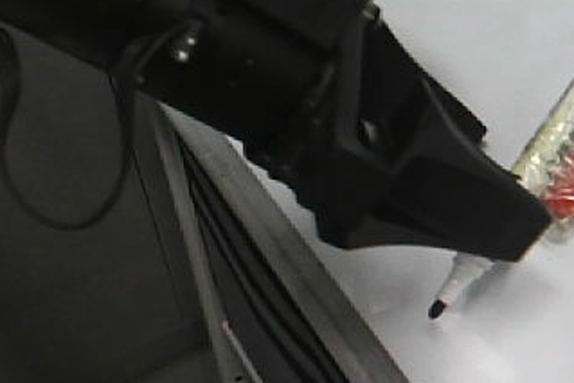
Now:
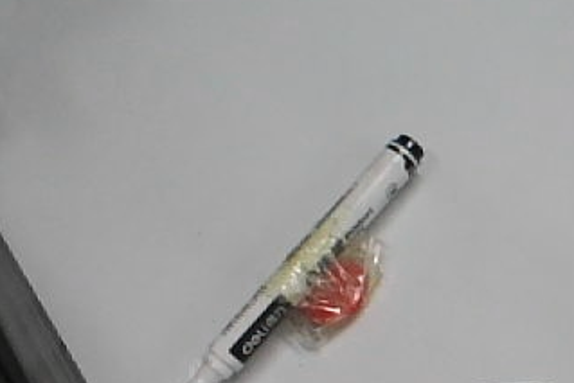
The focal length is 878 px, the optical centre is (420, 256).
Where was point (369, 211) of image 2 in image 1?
out of view
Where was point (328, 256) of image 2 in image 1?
[566, 142]
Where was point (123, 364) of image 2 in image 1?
[377, 276]
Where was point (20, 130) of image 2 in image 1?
hidden
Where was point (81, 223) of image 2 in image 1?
hidden
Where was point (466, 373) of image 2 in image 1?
out of view
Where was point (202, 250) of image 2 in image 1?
hidden
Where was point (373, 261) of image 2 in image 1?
out of view
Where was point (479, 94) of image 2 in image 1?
out of view
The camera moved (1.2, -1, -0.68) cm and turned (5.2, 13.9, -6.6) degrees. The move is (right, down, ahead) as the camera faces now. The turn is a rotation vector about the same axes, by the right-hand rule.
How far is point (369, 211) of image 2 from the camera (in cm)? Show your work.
Match in image 1: out of view, so can't triangulate
Estimated depth ≈ 34.6 cm
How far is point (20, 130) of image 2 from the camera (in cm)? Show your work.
Match in image 1: hidden, so can't triangulate
Estimated depth ≈ 44.8 cm
